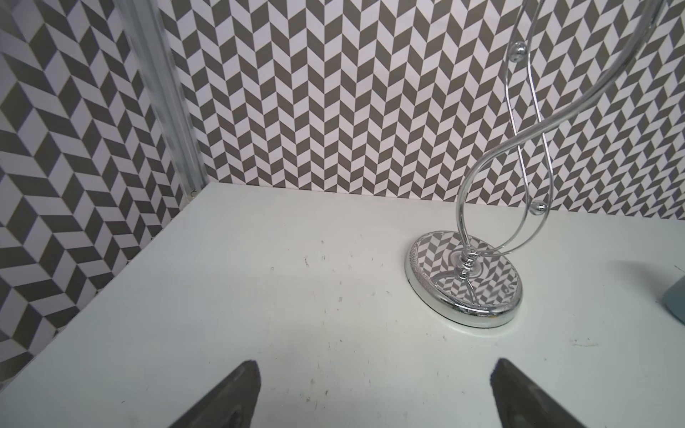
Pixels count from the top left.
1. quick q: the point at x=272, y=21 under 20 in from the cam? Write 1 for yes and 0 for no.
1
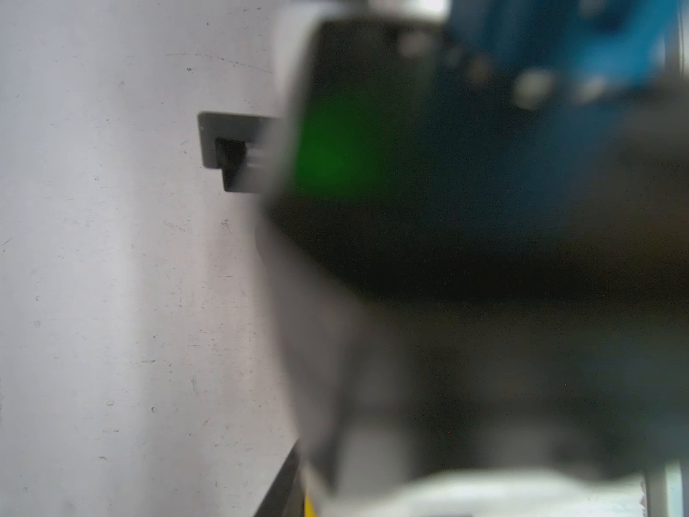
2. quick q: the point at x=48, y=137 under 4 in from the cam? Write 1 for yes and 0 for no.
0
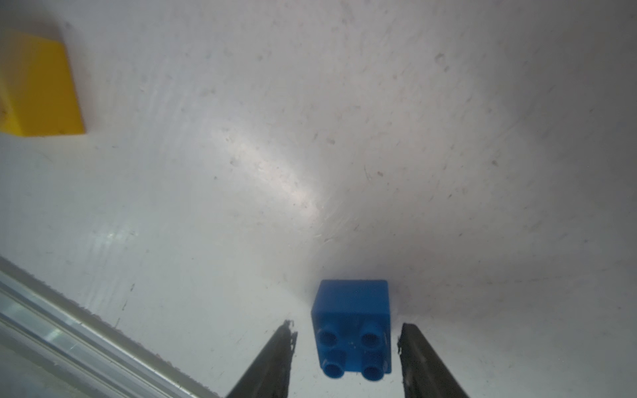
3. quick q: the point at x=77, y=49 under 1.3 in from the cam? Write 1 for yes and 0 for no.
0
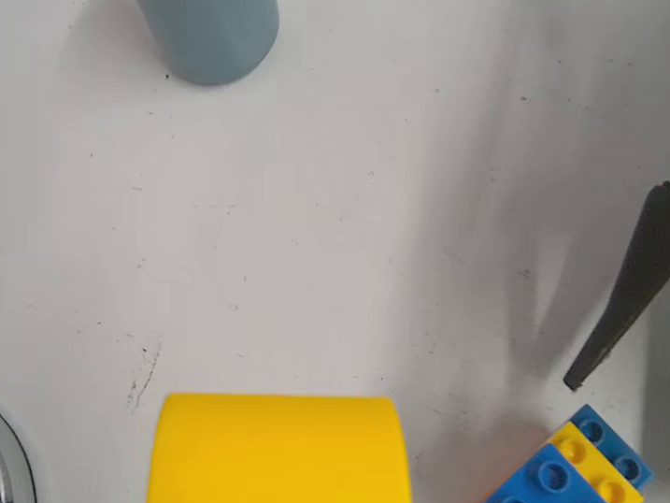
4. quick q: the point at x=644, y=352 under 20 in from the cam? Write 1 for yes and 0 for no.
1
